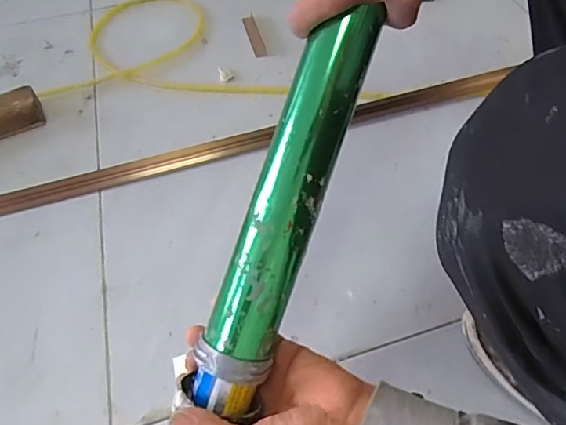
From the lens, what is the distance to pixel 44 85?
2.782 feet

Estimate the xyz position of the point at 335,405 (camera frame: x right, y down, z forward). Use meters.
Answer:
(0.038, 0.129, 0.376)

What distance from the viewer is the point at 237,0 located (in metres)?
0.932

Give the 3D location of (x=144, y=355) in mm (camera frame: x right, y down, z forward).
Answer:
(-143, 144, 571)

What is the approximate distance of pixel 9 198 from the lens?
670 mm

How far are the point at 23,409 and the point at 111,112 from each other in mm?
415

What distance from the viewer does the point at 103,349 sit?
1.887 feet

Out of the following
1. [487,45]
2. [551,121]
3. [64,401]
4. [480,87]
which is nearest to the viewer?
[551,121]

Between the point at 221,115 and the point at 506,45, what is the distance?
0.502 metres

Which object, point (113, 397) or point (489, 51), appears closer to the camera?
point (113, 397)

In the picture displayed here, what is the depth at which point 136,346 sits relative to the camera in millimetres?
577

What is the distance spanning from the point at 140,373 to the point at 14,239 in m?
0.246

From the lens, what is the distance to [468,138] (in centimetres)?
20.8

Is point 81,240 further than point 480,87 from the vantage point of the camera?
No

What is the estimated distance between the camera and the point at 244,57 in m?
0.849

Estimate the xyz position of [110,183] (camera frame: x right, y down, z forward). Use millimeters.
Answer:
(-230, -43, 700)

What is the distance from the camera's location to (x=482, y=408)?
52.2 cm

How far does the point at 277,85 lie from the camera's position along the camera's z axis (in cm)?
82.3

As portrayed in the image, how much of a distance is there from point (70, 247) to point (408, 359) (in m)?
0.415

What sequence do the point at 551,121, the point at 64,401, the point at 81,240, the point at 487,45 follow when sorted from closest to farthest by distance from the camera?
the point at 551,121
the point at 64,401
the point at 81,240
the point at 487,45

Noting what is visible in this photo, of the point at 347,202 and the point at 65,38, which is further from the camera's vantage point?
the point at 65,38

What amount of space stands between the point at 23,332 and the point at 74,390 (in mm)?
94

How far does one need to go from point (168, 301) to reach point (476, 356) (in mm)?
333
